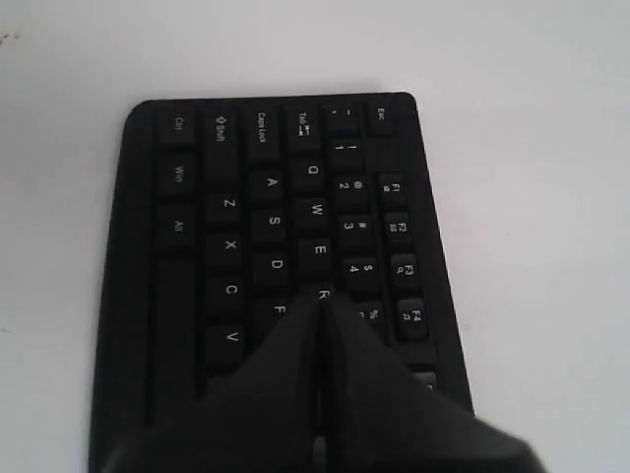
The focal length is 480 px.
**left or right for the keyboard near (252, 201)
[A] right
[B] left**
[B]

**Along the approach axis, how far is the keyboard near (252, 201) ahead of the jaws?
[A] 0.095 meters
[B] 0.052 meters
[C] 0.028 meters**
[A]

